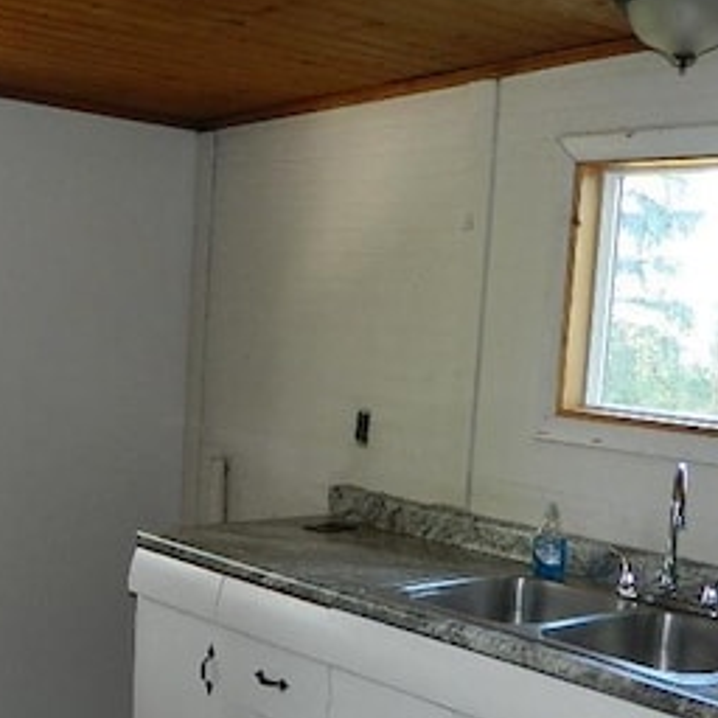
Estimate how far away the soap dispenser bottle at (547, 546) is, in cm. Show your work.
Endpoints: (552, 504), (551, 580)
True span ≈ 18.2 cm
Span in pixels = √((552 − 551)² + (580 − 504)²) = 76 px
Focal length ≈ 1290 px
Distance from the camera = focal length × true span ÷ span in pixels = 1290 × 18.2 ÷ 76 = 308.9 cm
